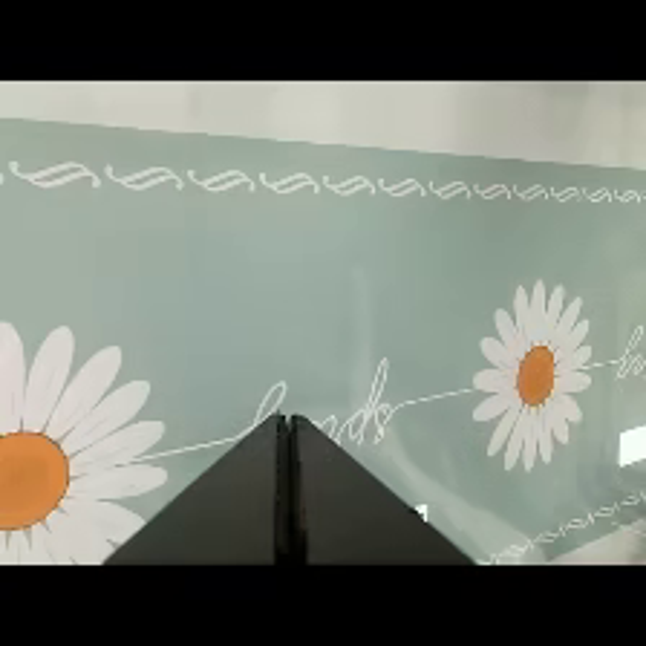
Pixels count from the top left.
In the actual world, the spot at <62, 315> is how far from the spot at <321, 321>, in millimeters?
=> Somewhere around 122 millimeters.
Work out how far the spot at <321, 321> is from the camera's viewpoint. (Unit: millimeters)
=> It's 330 millimeters away.
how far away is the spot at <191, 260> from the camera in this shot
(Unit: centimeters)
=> 28.8 centimeters from the camera.
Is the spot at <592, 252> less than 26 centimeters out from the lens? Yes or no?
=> No
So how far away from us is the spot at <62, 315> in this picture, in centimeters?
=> Somewhere near 26.0 centimeters.
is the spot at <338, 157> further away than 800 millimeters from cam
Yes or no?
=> No
